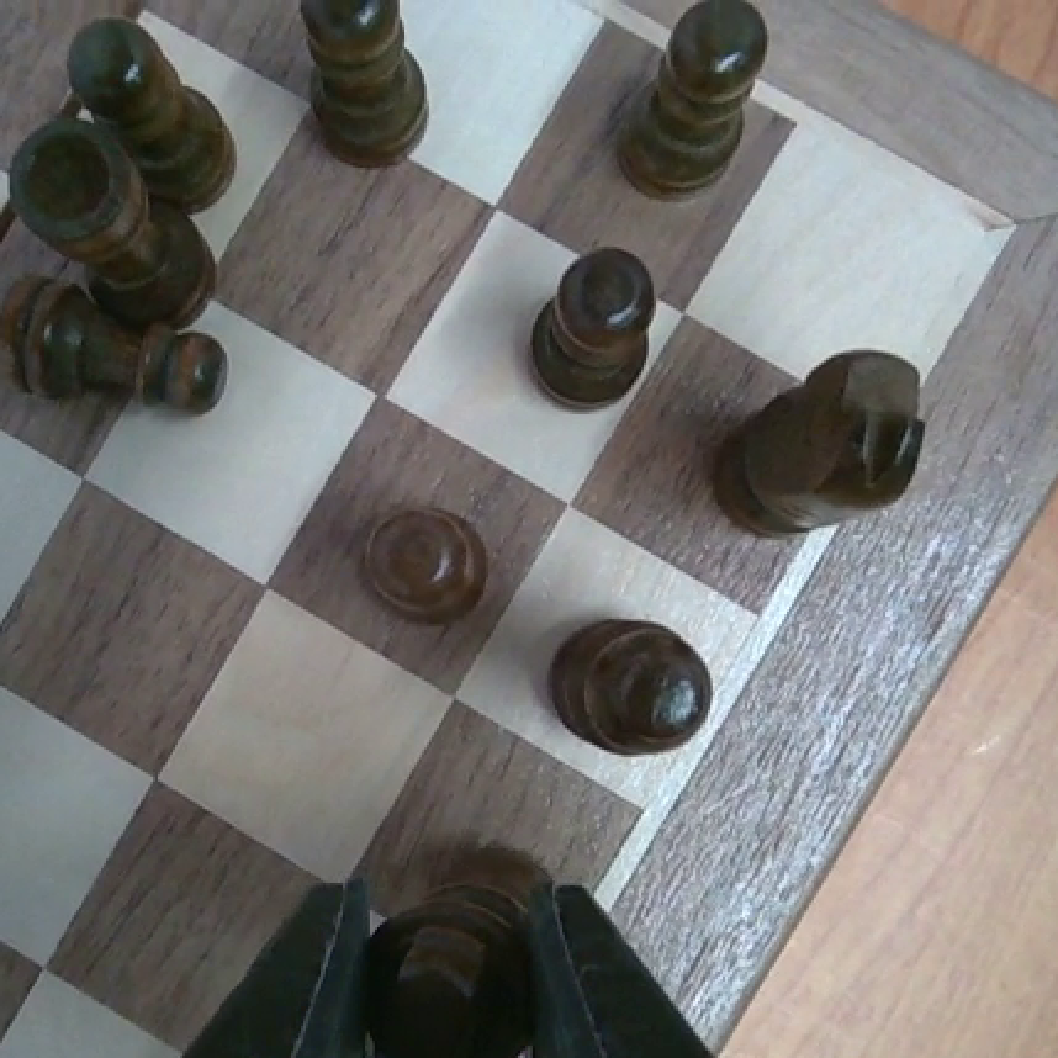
Question: The dark brown pawn at (77, 191) — how wide is it in reality?
Answer: 1.1 cm

Question: The dark brown pawn at (77, 191), length end to end?
Answer: 3.1 cm

Question: What's the distance from my viewpoint to the board at (40, 684)?
Answer: 13.3 cm

